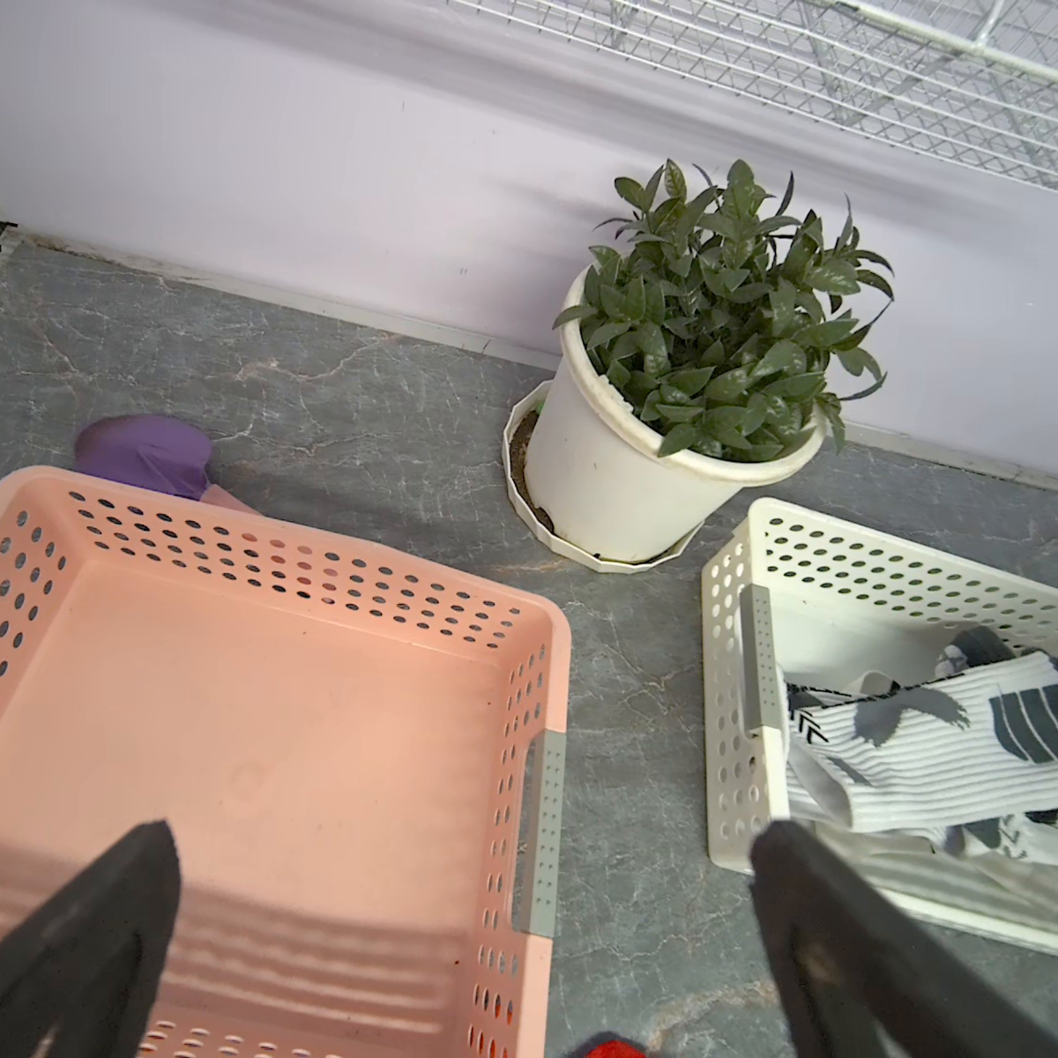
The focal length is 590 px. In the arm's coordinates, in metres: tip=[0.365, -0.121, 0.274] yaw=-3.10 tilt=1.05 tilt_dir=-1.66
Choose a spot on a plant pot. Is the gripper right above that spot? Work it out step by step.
Plant pot: at (624, 501)
Going straight down, the gripper lands at: (341, 903)
Error right in the picture ~ 0.149 m
Error up in the picture ~ 0.199 m
Picture right, in the arm's axes = (cos(yaw), sin(yaw)) = (cos(-3.10), sin(-3.10)) = (-0.999, -0.042)
Picture up, in the arm's axes = (-sin(yaw), cos(yaw)) = (0.042, -0.999)
Move = error right * picture right + error up * picture up = 0.149 * (-0.999, -0.042) + 0.199 * (0.042, -0.999) = (-0.140, -0.205) m
Target = tip + move = (0.365, -0.121) + (-0.140, -0.205) = (0.225, -0.326) m
Distance to move = sqrt((-0.140)**2 + (-0.205)**2) = 0.248 m
Lined up (within 0.02 m)? 0.248 >= 0.02, so no
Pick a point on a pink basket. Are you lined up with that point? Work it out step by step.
Pink basket: at (248, 677)
Going straight down, the gripper lands at: (341, 903)
Error right in the picture ~ -0.065 m
Error up in the picture ~ 0.107 m
Picture right, in the arm's axes = (cos(yaw), sin(yaw)) = (cos(-3.10), sin(-3.10)) = (-0.999, -0.042)
Picture up, in the arm's axes = (-sin(yaw), cos(yaw)) = (0.042, -0.999)
Move = error right * picture right + error up * picture up = -0.065 * (-0.999, -0.042) + 0.107 * (0.042, -0.999) = (0.069, -0.104) m
Target = tip + move = (0.365, -0.121) + (0.069, -0.104) = (0.434, -0.225) m
Distance to move = sqrt(0.069**2 + (-0.104)**2) = 0.125 m
Lined up (within 0.02 m)? 0.125 >= 0.02, so no
